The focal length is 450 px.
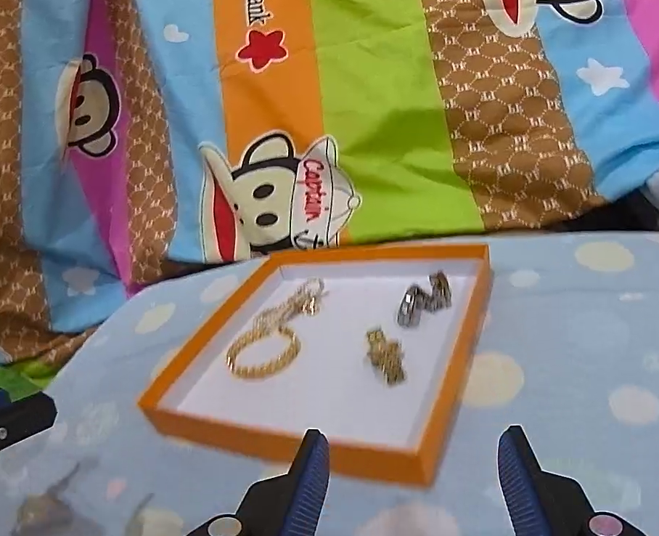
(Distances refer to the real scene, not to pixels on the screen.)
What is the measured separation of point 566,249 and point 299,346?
242mm

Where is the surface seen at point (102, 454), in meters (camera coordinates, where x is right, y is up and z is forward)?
(-0.186, -0.136, 0.301)

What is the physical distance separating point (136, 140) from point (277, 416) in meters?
0.58

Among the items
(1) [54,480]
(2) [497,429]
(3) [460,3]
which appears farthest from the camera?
(3) [460,3]

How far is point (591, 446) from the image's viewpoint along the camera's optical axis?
0.18 m

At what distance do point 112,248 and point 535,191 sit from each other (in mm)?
628

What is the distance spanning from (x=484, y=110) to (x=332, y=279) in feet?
0.88

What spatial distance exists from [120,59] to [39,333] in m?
0.47

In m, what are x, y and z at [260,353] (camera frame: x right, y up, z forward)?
(-0.056, -0.066, 0.350)

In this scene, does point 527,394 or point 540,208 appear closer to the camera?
point 527,394

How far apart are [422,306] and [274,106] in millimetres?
361

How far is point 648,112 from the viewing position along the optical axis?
40.8cm

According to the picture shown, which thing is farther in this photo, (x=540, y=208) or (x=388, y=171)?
(x=388, y=171)

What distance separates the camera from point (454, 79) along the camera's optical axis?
1.627ft

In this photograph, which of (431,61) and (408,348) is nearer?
(408,348)

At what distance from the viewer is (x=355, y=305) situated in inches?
14.56

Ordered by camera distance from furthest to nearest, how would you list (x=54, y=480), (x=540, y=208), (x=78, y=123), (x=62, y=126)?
1. (x=78, y=123)
2. (x=62, y=126)
3. (x=540, y=208)
4. (x=54, y=480)

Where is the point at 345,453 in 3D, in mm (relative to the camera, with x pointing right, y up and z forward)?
(6, -90, 208)

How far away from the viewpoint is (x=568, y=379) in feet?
0.75

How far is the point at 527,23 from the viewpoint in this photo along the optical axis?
48.2 centimetres

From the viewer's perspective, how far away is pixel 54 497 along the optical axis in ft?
0.90

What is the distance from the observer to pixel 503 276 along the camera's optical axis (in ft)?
1.13

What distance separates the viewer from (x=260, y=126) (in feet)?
1.85
